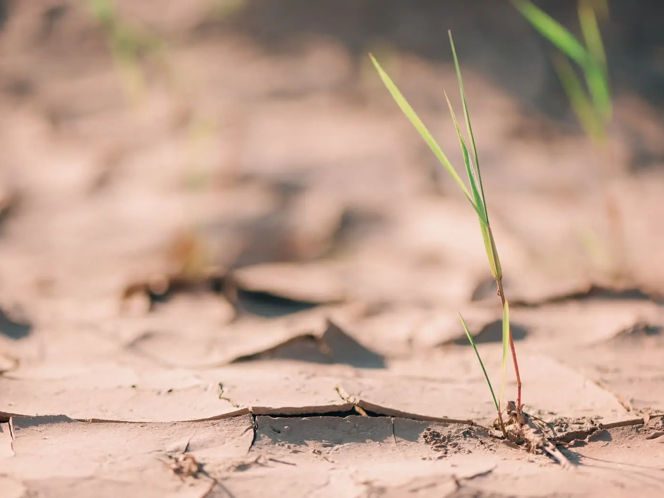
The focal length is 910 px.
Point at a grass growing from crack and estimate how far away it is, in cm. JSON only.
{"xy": [477, 205], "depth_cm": 28.1}
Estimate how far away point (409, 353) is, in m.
0.35
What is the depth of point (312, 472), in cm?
27.1
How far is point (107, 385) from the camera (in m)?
0.32
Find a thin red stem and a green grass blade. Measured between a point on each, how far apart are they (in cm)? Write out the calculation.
Thin red stem: at (512, 350), depth ≈ 29.1 cm
Green grass blade: at (467, 123), depth ≈ 26.9 cm
Difference across the image ≈ 7.1 cm
Depth difference = 29.1 - 26.9 = 2.2 cm
Distance = √(difference across the image² + depth difference²) = √(7.1² + 2.2²) = 7.4 cm
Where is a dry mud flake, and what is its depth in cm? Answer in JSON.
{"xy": [289, 392], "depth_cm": 31.2}
